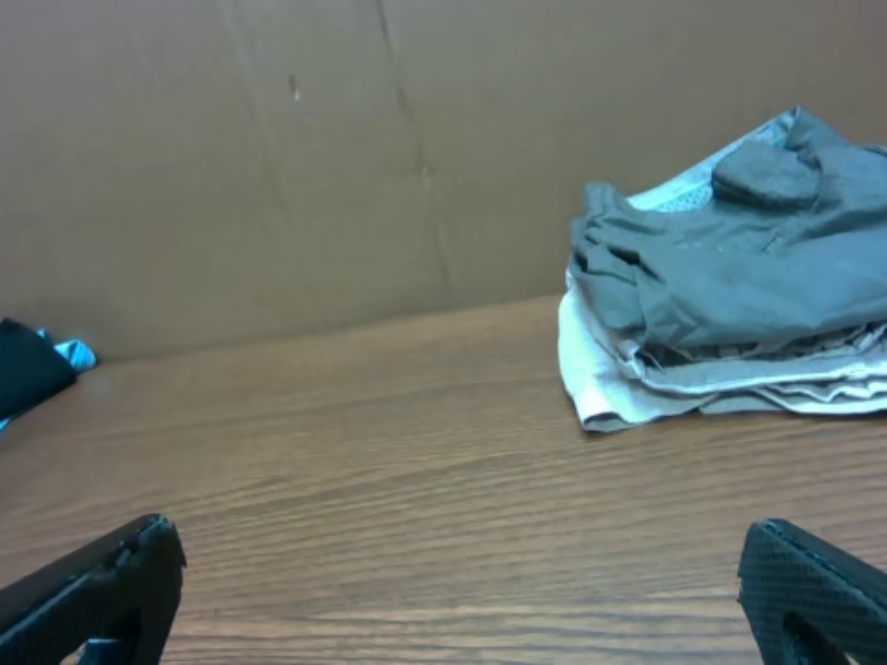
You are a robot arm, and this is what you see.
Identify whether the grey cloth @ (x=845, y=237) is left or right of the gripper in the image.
right
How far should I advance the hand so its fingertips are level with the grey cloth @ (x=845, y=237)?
approximately 32.4 cm
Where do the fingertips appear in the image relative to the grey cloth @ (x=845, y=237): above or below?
below
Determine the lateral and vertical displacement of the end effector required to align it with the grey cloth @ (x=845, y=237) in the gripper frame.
right: 25.9 cm, down: 3.9 cm
